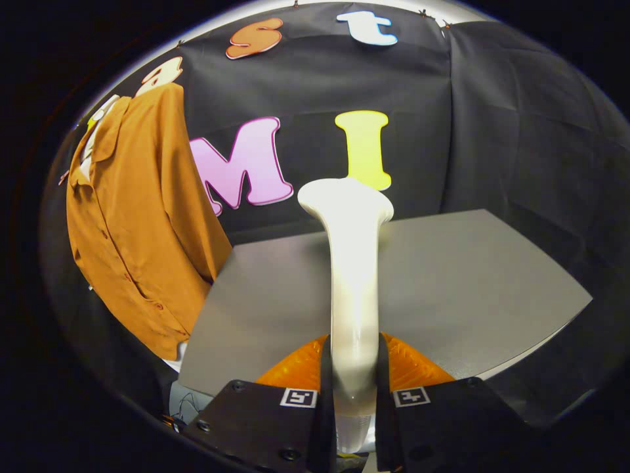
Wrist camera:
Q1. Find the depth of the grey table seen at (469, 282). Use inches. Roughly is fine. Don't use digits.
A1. eight inches

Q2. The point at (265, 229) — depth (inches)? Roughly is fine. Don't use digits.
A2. twenty-nine inches

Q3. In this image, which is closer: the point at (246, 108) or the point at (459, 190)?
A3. the point at (246, 108)

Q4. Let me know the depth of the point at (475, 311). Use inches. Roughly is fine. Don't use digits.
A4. six inches

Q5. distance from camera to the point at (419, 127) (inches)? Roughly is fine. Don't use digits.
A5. twenty-two inches

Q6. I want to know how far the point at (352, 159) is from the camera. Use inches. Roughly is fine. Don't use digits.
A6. twenty-four inches

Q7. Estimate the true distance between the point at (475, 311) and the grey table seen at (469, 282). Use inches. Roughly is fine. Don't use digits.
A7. two inches

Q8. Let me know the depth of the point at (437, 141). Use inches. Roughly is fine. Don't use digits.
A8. twenty-three inches

